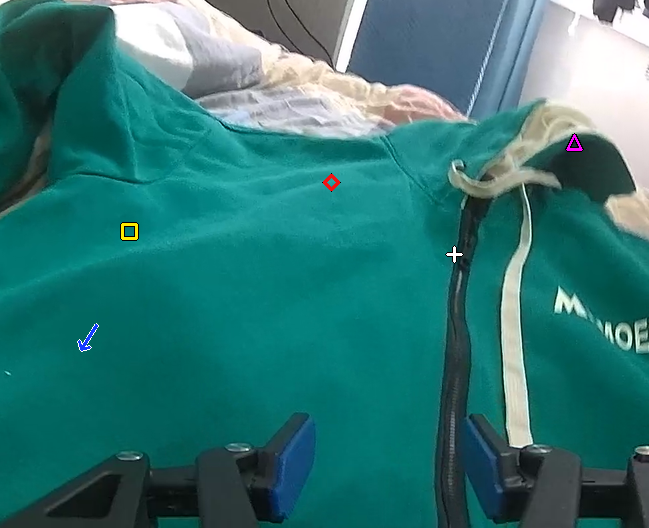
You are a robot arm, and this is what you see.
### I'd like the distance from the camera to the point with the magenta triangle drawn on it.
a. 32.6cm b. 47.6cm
b

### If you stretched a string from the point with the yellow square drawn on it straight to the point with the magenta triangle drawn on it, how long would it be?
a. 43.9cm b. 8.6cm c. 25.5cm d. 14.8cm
a

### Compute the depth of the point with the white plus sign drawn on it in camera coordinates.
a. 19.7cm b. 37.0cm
b

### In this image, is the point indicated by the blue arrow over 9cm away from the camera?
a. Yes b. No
a

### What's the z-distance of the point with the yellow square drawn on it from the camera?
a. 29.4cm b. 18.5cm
a

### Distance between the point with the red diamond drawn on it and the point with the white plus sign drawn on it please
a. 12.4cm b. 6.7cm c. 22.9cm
a

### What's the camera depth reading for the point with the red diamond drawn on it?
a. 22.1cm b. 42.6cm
b

